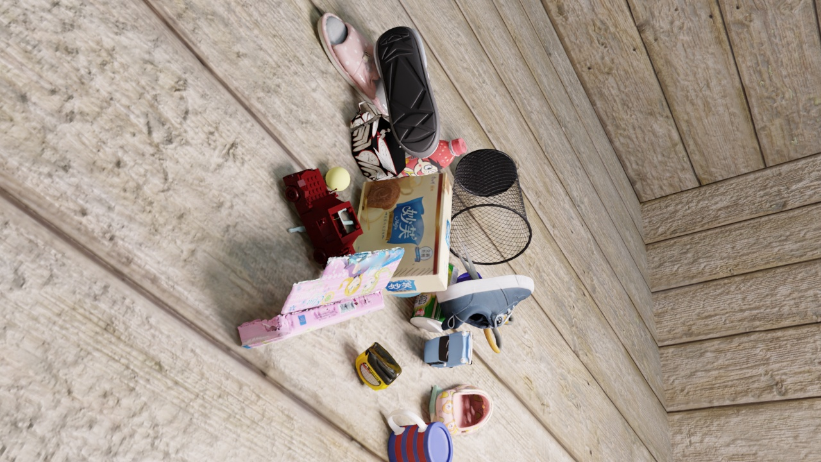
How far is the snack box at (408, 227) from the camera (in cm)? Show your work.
Edge pixels: (403, 177), (403, 297)
Real size across the line of sight ≈ 20.0 cm
Apparent size = 297 - 177 = 120 px
Focal length ≈ 590 px
Distance = focal length · real size / apparent size = 590 · 20.0 / 120 = 98.3 cm
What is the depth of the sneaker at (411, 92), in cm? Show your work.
Edge pixels: (392, 27), (422, 158)
Real size across the line of sight ≈ 25.6 cm
Apparent size = √((422 - 392)² + (158 - 27)²) = 134 px
Distance = focal length · real size / apparent size = 590 · 25.6 / 134 = 112.7 cm
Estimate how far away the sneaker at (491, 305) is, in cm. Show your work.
Edge pixels: (437, 299), (534, 287)
Real size across the line of sight ≈ 17.6 cm
Apparent size = √((534 - 437)² + (299 - 287)²) = 98 px
Distance = focal length · real size / apparent size = 590 · 17.6 / 98 = 106.0 cm
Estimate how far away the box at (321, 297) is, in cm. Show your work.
Edge pixels: (238, 327), (390, 280)
Real size across the line of sight ≈ 21.5 cm
Apparent size = √((390 - 238)² + (327 - 280)²) = 159 px
Distance = focal length · real size / apparent size = 590 · 21.5 / 159 = 79.8 cm
